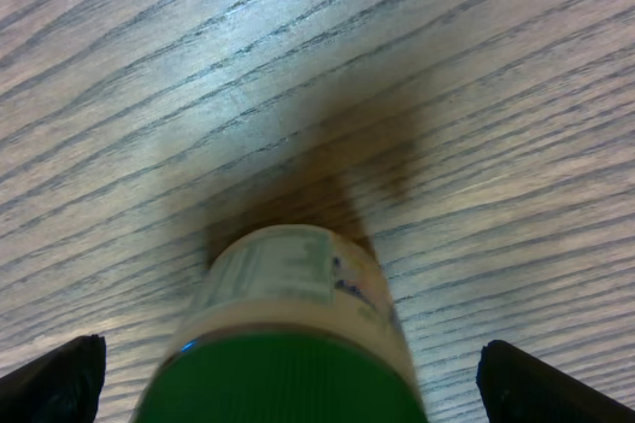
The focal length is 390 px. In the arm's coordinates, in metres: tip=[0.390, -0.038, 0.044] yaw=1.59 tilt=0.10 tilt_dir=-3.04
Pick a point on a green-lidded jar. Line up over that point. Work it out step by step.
Green-lidded jar: pixel (288, 362)
Where the gripper would land: (295, 268)
Gap right in the picture: about -0.001 m
Gap up in the picture: about 0.015 m, after correcting for the viewing angle (in raw pixels, the point is below the landing spot)
Picture right, in the arm's axes = (cos(yaw), sin(yaw)) = (cos(1.59), sin(1.59)) = (-0.019, 1.000)
Picture up, in the arm's axes = (-sin(yaw), cos(yaw)) = (-1.000, -0.019)
Move = gap right * picture right + gap up * picture up = -0.001 * (-0.019, 1.000) + 0.015 * (-1.000, -0.019) = (-0.015, -0.001) m
Target = tip + move = (0.390, -0.038) + (-0.015, -0.001) = (0.375, -0.039) m
Distance to move = sqrt((-0.015)^2 + (-0.001)^2) = 0.015 m
Lined up already (within 0.02 m)? 0.015 < 0.02, so yes
